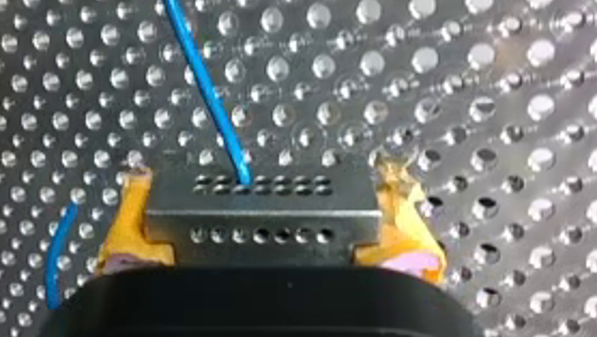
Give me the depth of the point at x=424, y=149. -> 25.9cm or so.
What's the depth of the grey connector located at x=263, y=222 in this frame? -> Its depth is about 11.5cm.
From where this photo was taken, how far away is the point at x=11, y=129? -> Its depth is about 33.2cm.
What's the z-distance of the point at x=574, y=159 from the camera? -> That's 24.2cm.
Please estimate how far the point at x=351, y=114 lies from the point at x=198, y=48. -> About 7.3cm.
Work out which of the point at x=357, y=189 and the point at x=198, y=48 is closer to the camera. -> Pretty sure it's the point at x=357, y=189.
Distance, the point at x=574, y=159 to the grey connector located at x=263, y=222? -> Around 16.6cm.
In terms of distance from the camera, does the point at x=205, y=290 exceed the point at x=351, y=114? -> No.
